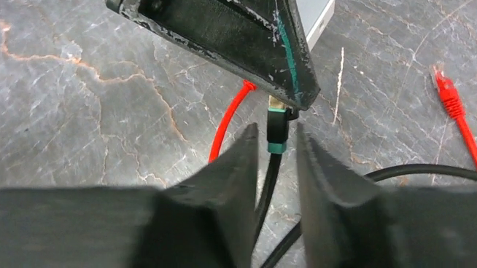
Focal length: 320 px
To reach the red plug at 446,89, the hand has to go right.
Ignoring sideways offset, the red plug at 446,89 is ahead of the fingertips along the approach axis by seven centimetres.
